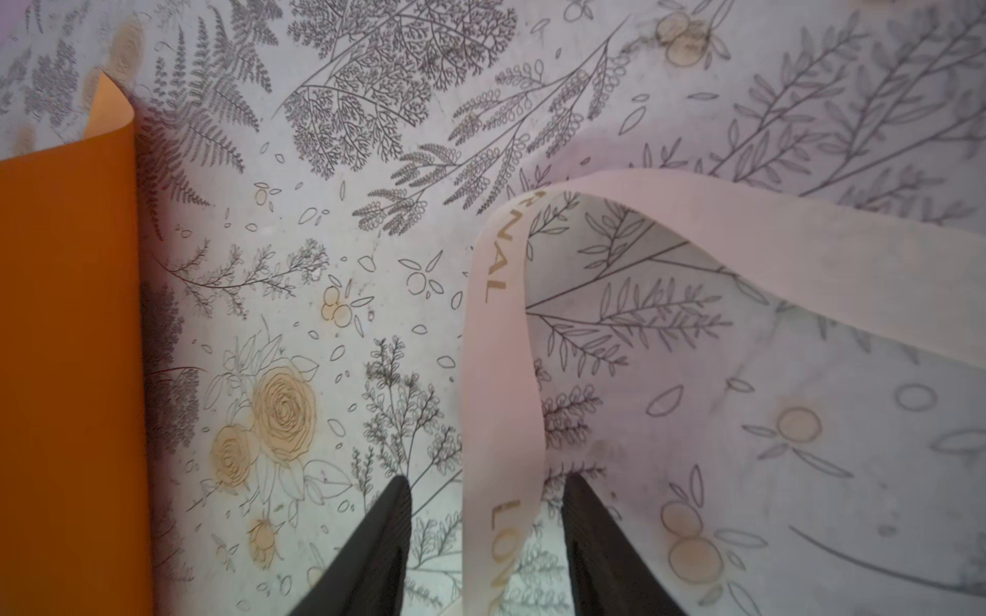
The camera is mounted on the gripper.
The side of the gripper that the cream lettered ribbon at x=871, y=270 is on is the right.
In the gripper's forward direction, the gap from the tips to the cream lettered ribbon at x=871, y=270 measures 0.013 m.
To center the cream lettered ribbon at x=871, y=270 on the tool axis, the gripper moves 0.091 m to the right and 0.057 m up.
